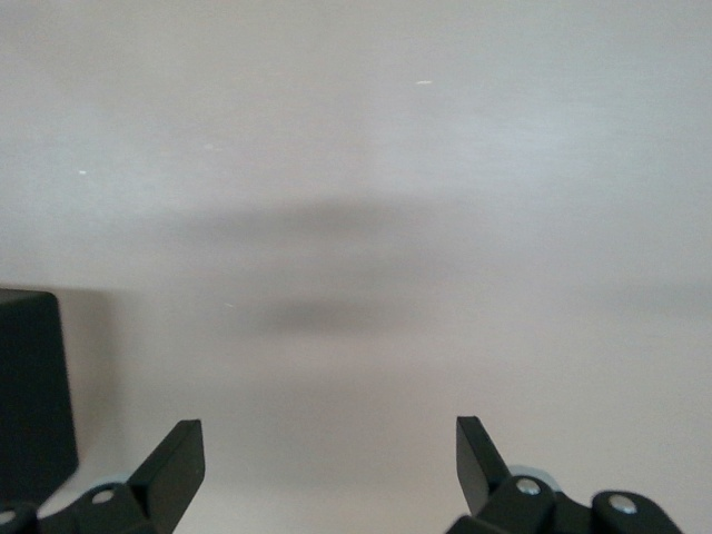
Query: What is the distance between the camera and point column 250, row 259? Answer in cm. Answer in JSON.
Result: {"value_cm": 43}
Query: Given 80 cm, is point column 493, row 175 nearer the camera than that? Answer in JSON.
Result: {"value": true}
Query: Estimate depth: point column 90, row 325. Answer in cm. Answer in JSON.
Result: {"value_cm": 47}
Query: Please tell me the depth of point column 375, row 51 as seen from the camera. Answer in cm. Answer in JSON.
Result: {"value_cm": 37}
Query: Kindly provide the distance between point column 375, row 51 and point column 493, row 175. Answer in cm. Answer in JSON.
Result: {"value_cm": 15}
Query: I'd like the distance from the camera to point column 562, row 71. Answer in cm. Answer in JSON.
Result: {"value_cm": 35}
